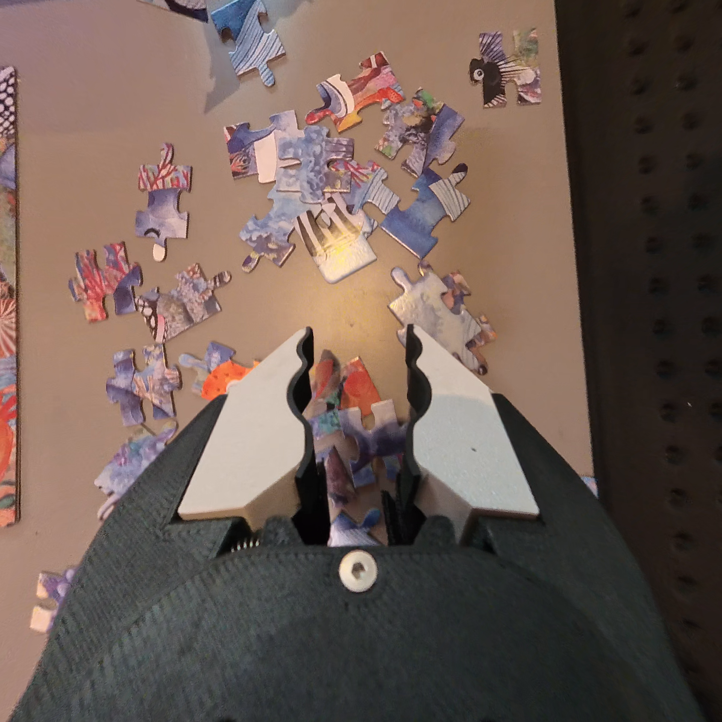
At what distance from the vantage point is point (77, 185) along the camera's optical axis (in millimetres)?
199

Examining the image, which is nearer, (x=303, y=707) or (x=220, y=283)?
(x=303, y=707)

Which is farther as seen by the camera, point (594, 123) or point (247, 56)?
point (247, 56)

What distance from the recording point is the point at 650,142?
15.9 centimetres

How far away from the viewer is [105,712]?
0.120 feet

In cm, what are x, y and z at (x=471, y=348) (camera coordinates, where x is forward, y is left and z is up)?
(18.1, -6.6, 0.8)

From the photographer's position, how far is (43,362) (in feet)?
0.643

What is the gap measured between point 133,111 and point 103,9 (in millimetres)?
74

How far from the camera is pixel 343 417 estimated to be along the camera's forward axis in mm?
184

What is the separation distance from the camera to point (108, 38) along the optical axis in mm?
200

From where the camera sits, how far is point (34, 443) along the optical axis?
0.195 m

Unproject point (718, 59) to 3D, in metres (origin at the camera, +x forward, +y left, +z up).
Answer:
(0.159, -0.187, 0.158)

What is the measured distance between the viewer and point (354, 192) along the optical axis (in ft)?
0.618

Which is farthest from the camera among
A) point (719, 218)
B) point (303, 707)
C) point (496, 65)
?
point (496, 65)

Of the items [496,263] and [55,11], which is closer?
[496,263]

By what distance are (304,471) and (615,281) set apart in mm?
188

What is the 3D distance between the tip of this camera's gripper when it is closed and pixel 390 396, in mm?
51

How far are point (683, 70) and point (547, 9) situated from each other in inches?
3.43

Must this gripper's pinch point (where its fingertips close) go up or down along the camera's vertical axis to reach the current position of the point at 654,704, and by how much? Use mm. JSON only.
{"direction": "down", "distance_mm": 60}

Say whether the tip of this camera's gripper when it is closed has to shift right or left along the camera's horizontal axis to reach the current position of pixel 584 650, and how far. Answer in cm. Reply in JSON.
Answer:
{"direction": "right", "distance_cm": 3.0}

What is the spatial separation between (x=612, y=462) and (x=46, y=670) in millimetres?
219

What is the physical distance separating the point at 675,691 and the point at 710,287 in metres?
0.196

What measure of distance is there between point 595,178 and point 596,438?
0.145 m

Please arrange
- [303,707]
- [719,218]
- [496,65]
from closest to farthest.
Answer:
[303,707]
[719,218]
[496,65]

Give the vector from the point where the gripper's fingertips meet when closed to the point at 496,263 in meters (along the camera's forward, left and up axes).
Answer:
(0.031, -0.081, 0.043)

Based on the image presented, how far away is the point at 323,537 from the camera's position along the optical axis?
0.596 ft

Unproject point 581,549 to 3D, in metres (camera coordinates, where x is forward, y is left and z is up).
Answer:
(0.056, -0.040, -0.035)
